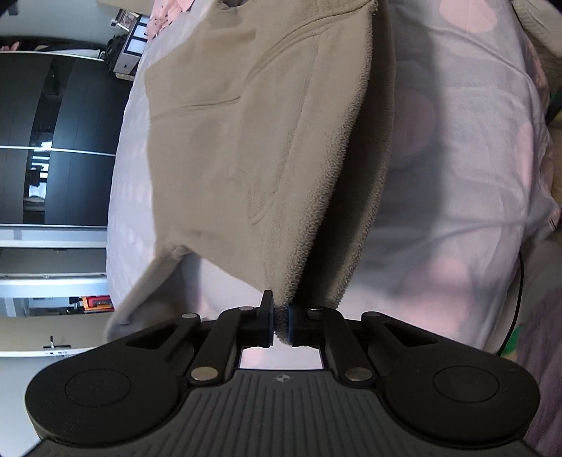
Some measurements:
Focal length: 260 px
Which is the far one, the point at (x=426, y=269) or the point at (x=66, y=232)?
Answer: the point at (x=66, y=232)
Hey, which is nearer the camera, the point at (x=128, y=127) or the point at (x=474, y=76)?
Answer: the point at (x=474, y=76)
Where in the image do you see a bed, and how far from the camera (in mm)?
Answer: (x=457, y=176), 184 mm
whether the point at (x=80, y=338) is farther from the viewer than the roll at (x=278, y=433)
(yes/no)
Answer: No roll in view, so I can't say.
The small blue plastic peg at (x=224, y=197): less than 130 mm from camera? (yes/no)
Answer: The camera can't see the small blue plastic peg from here.
